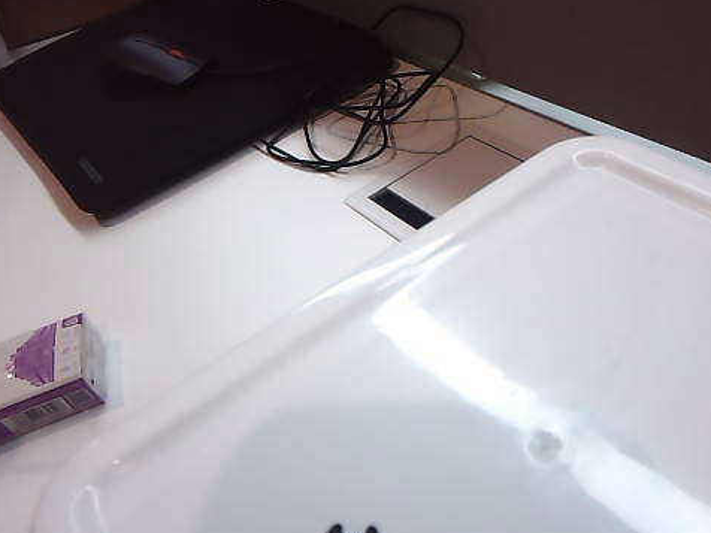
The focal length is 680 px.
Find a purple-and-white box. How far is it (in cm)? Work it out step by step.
Pixel: (38, 378)
Edges: (3, 342), (35, 429)
Apparent span = √((35 − 3)² + (429 − 342)²) = 93 px
Physical span ≈ 5.3 cm
Depth = focal length × physical span ÷ apparent span = 680 × 5.3 ÷ 93 = 38.8 cm
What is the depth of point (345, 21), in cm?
62.4
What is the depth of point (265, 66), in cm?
58.9
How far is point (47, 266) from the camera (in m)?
0.475
